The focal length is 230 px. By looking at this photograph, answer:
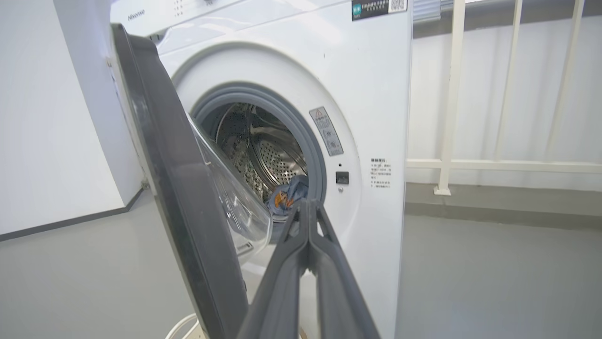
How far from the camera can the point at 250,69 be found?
0.371 m

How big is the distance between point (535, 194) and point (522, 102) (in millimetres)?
438

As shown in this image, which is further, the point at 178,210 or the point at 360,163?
the point at 360,163

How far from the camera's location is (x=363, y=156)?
0.331 m

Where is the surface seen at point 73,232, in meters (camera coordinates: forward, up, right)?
(1.269, -0.360, -1.311)

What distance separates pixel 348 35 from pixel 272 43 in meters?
0.112

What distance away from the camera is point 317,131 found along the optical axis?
14.30 inches

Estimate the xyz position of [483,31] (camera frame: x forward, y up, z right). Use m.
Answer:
(0.825, 0.515, 0.680)

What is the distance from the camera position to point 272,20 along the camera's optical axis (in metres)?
0.322

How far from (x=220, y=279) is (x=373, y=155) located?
0.249m

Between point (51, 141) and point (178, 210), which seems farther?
point (51, 141)

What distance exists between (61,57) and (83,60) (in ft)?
0.440

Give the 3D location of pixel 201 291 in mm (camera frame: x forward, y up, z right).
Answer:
(152, -81, -66)

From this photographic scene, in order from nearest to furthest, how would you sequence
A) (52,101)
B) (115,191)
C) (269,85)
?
(269,85) < (52,101) < (115,191)

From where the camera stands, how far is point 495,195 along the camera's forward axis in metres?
1.013

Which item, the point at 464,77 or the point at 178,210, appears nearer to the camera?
the point at 178,210

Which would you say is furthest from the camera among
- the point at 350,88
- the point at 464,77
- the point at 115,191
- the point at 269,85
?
the point at 115,191

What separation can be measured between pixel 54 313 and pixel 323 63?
1.142 metres

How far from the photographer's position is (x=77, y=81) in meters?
1.216

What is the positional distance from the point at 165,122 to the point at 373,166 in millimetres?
266

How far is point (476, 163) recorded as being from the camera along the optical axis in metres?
0.958

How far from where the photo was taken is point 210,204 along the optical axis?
16.3cm

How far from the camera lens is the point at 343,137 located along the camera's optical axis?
1.146 feet
